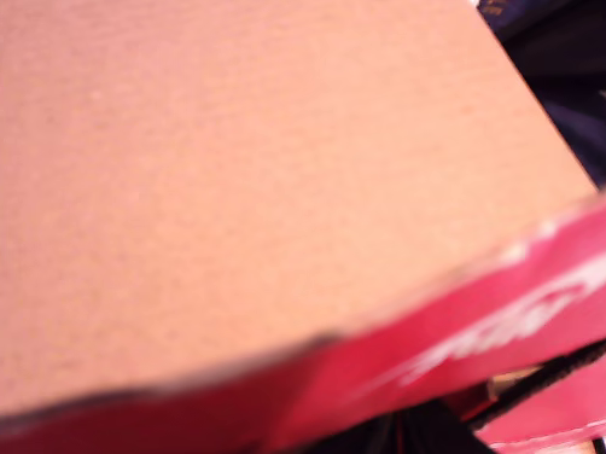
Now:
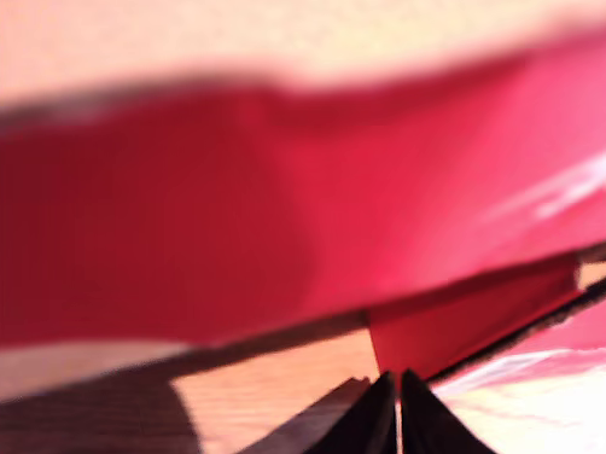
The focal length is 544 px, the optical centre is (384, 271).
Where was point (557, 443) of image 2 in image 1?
out of view
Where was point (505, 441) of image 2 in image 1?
out of view
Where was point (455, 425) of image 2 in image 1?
on the gripper
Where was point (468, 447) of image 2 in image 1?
on the gripper
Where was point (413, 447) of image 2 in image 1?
on the gripper
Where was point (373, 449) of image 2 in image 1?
on the gripper
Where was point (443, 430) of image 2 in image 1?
on the gripper
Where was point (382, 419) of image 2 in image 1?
on the gripper
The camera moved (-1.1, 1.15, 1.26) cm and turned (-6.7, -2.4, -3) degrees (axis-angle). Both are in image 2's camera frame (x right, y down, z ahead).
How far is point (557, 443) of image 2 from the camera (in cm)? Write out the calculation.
Match in image 1: out of view, so can't triangulate
Depth by eye ≈ 19.7 cm
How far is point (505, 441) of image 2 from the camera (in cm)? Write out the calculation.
Match in image 1: out of view, so can't triangulate
Depth by eye ≈ 18.5 cm
